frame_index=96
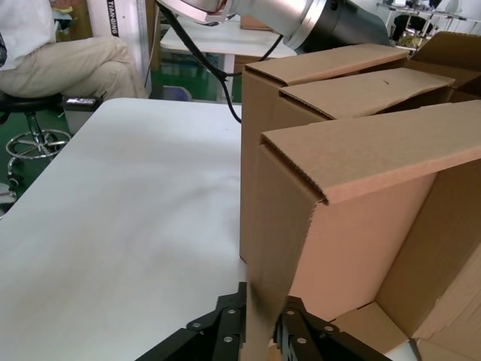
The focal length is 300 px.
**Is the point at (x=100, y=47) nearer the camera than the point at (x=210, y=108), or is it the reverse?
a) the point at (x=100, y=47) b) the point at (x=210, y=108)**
b) the point at (x=210, y=108)

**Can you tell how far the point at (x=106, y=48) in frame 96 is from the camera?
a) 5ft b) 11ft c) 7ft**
a) 5ft

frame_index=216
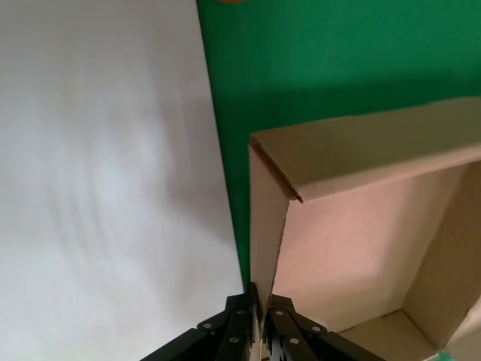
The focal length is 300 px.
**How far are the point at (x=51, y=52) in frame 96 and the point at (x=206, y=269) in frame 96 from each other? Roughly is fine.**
4ft

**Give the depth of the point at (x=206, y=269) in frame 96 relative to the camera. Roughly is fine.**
1ft

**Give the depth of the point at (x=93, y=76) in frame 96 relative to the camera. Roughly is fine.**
5ft

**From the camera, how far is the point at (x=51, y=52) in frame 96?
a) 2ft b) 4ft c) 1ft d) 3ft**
b) 4ft

